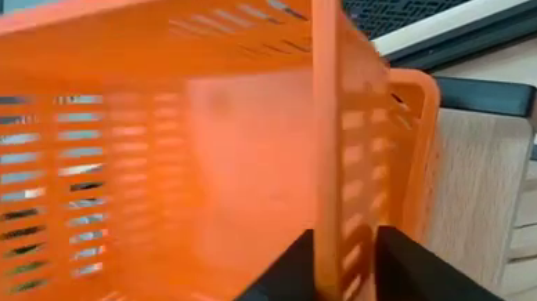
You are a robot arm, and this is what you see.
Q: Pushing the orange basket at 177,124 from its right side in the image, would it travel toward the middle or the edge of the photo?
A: the edge
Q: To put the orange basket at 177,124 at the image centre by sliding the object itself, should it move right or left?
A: right
